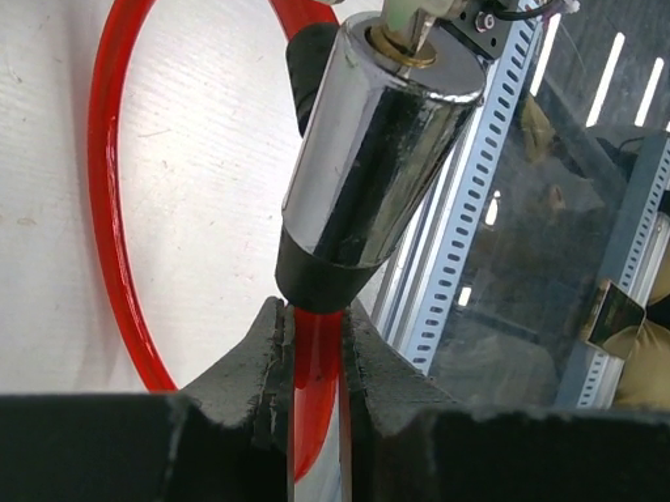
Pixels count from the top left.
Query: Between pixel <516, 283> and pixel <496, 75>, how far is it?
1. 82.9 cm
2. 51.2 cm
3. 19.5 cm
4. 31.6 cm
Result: 3.
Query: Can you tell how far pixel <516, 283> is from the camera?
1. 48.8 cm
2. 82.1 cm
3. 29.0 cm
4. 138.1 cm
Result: 1.
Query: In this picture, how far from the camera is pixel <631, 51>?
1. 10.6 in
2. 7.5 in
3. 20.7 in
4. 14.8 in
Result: 3.
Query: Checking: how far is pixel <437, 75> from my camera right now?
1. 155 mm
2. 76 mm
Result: 2.
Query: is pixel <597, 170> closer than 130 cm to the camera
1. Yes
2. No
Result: 1.
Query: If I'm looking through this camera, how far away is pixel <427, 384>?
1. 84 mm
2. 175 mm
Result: 1.
